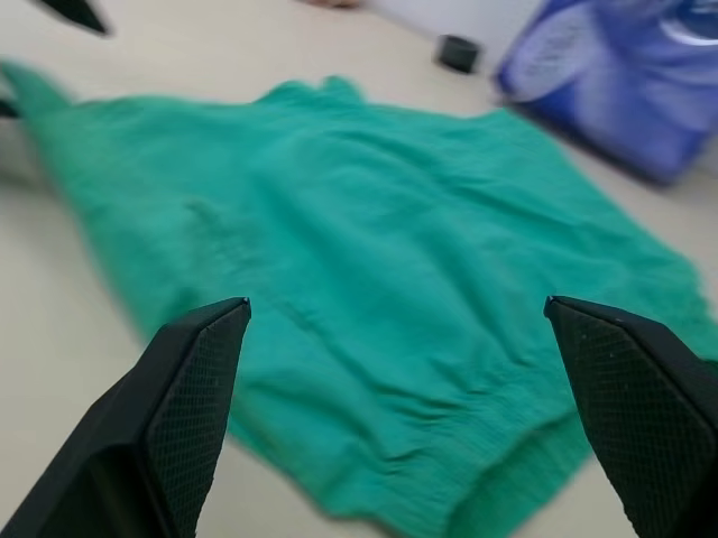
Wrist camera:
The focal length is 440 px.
How far is the spot at <395, 191> from where the picture was taken?
Answer: It's about 11 in away.
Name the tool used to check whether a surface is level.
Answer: A spirit level.
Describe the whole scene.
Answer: A wrinkled green cloth or garment is spread out on a pale tabletop, with two dark gripper fingers reaching in from the lower left and lower right. A shiny blue and white package and a small black object sit near the top right. The picture is somewhat blurry, and another dark pointed shape shows at the upper left.
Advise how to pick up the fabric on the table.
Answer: Pinch an edge and lift gently.
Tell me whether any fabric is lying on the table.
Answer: Yes, there is.
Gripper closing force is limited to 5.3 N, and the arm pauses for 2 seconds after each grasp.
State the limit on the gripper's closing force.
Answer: The gripper's closing force is limited to 5.3 N.
i need the depth for the spot at <318, 508>
Answer: Roughly 6 in.
